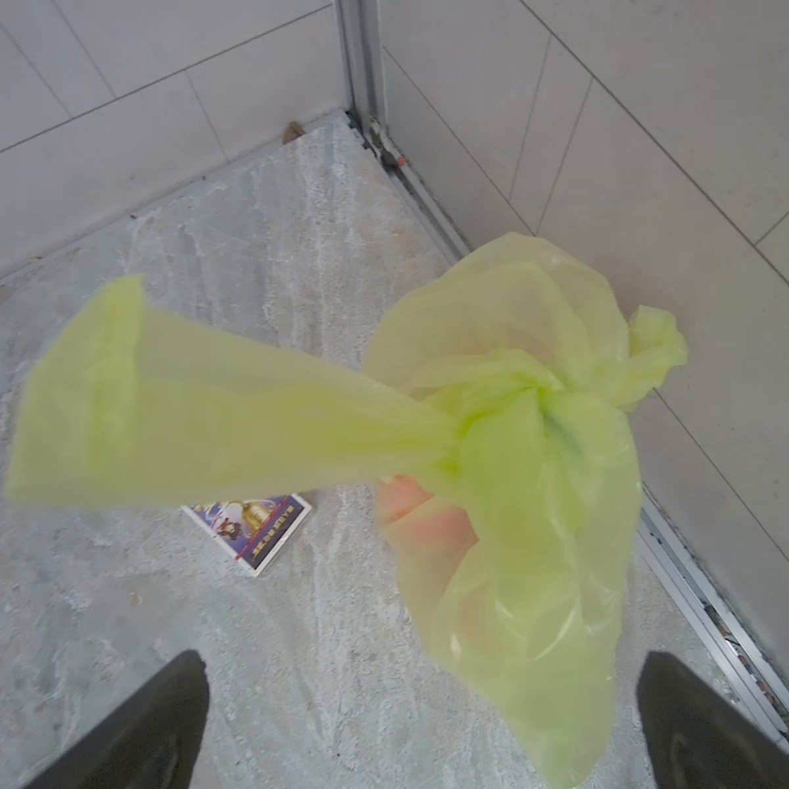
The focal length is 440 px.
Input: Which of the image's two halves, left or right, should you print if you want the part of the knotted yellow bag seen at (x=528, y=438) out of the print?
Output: left
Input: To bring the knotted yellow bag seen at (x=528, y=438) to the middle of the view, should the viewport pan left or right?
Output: right
